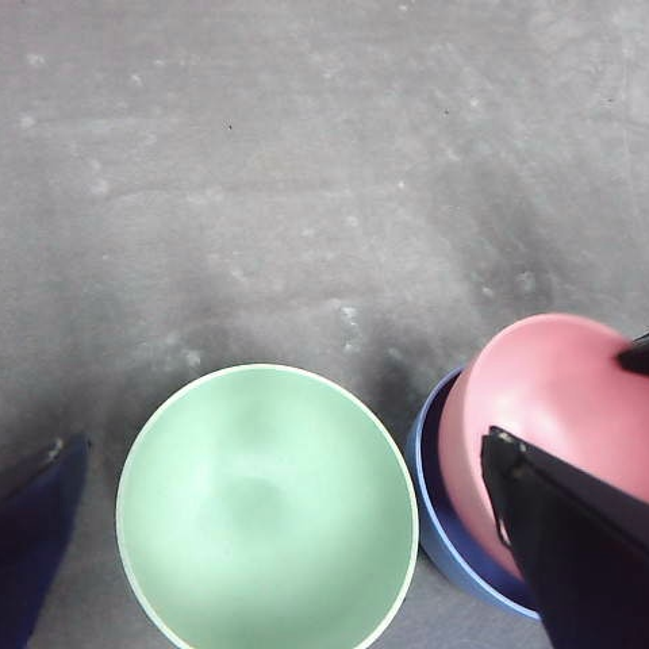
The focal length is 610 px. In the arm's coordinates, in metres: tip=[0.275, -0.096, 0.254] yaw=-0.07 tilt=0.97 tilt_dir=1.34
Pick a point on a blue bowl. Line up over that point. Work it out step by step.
Blue bowl: at (448, 544)
Where the gripper would land: (194, 611)
Error right in the image: about 0.126 m
Error up in the image: about 0.032 m
Image right, in the arm's axes = (cos(yaw), sin(yaw)) = (cos(-0.07), sin(-0.07)) = (0.998, -0.070)
Image up, in the arm's axes = (-sin(yaw), cos(yaw)) = (0.070, 0.998)
Move = error right * image right + error up * image up = 0.126 * (0.998, -0.070) + 0.032 * (0.070, 0.998) = (0.128, 0.023) m
New position = tip + move = (0.275, -0.096) + (0.128, 0.023) = (0.403, -0.073) m
Length of the move = sqrt(0.128^2 + 0.023^2) = 0.130 m
Lined up already (within 0.02 m)? 0.130 >= 0.02, so no
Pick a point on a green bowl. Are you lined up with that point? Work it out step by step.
Green bowl: at (268, 507)
Where the gripper would land: (194, 611)
Error right in the image: about 0.044 m
Error up in the image: about 0.064 m
Image right, in the arm's axes = (cos(yaw), sin(yaw)) = (cos(-0.07), sin(-0.07)) = (0.998, -0.070)
Image up, in the arm's axes = (-sin(yaw), cos(yaw)) = (0.070, 0.998)
Move = error right * image right + error up * image up = 0.044 * (0.998, -0.070) + 0.064 * (0.070, 0.998) = (0.048, 0.061) m
New position = tip + move = (0.275, -0.096) + (0.048, 0.061) = (0.323, -0.035) m
Length of the move = sqrt(0.048^2 + 0.061^2) = 0.078 m
Lined up (within 0.02 m)? 0.078 >= 0.02, so no
